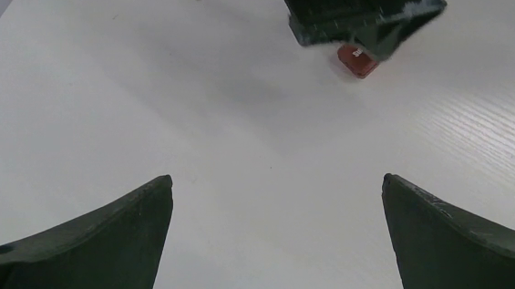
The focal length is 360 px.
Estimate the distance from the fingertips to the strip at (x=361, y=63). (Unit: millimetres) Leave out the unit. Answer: 243
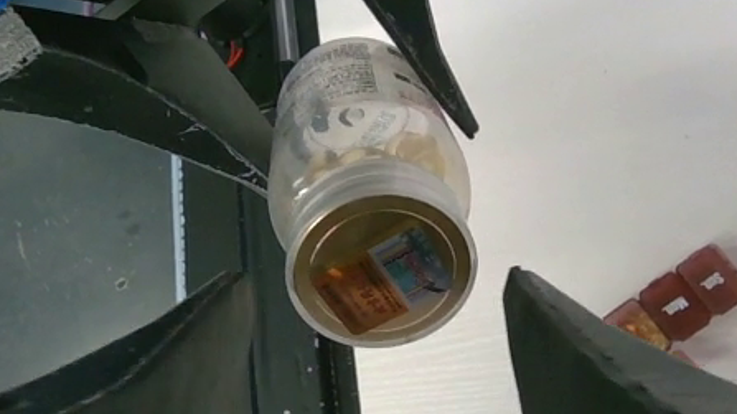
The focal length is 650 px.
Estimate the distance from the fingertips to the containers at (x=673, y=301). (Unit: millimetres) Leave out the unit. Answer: 317
